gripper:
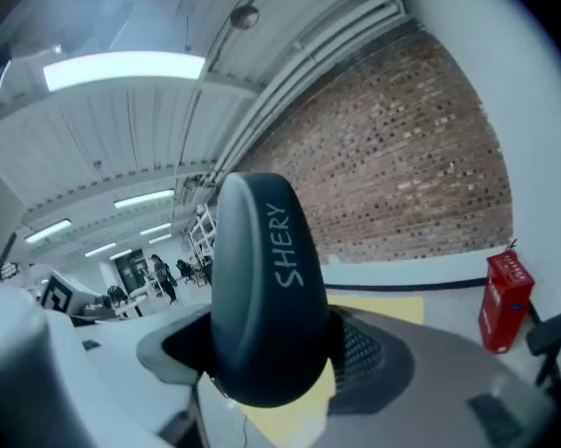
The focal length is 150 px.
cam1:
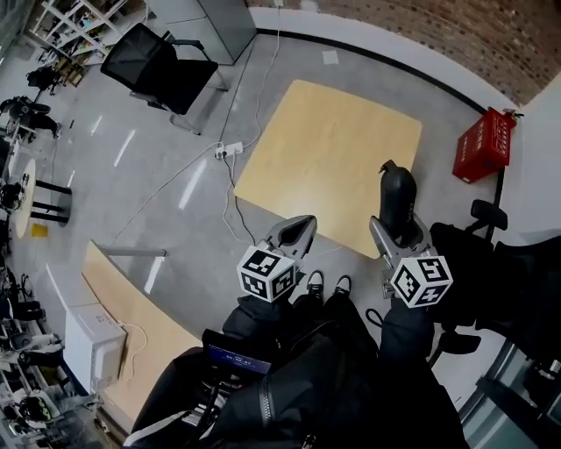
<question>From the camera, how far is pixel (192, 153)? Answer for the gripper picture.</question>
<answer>2.35 m</answer>
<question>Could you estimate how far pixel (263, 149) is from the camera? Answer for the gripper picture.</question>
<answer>2.22 m</answer>
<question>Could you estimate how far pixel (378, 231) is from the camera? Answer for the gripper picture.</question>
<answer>1.44 m</answer>
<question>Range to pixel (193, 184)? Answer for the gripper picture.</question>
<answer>3.09 m</answer>
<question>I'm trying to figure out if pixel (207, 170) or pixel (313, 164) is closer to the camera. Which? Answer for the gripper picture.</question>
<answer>Pixel (313, 164)</answer>
